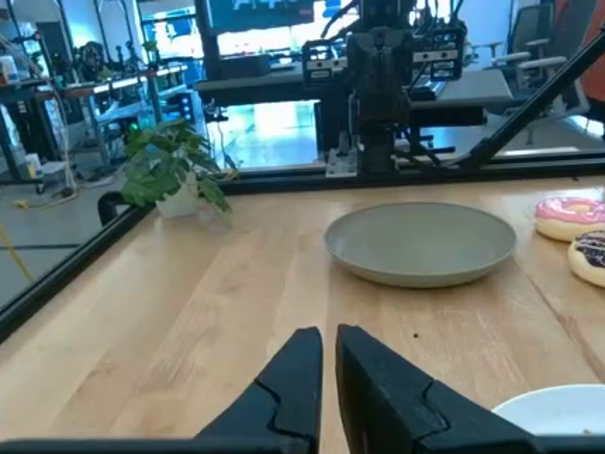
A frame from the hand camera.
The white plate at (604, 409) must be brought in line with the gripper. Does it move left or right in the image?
left

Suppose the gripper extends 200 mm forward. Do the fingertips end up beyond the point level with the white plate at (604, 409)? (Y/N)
Y.

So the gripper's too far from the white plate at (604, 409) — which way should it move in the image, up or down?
down

